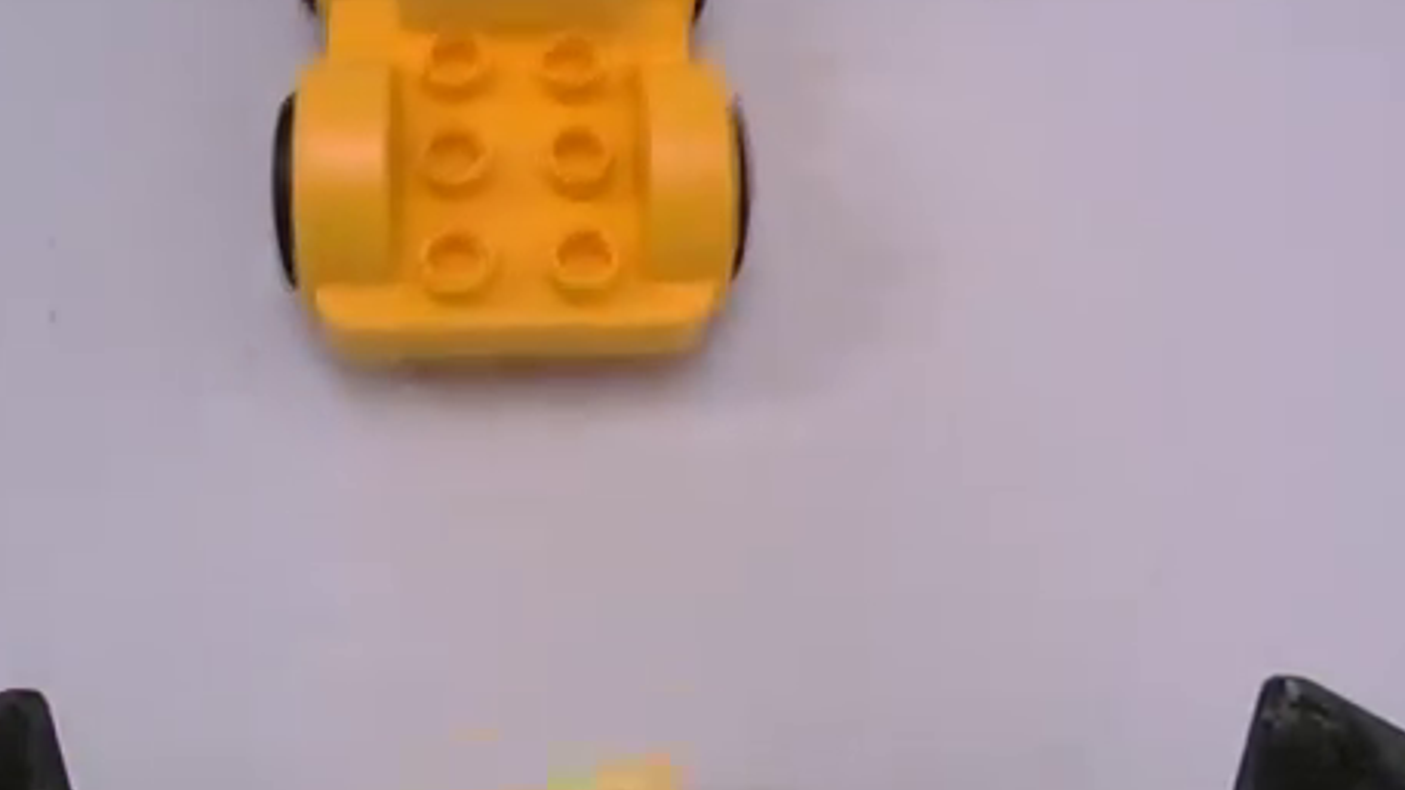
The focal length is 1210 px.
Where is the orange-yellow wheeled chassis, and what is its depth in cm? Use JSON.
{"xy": [518, 192], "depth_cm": 15.9}
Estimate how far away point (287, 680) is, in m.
0.147
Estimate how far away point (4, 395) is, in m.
0.159
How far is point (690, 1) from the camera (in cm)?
17.8
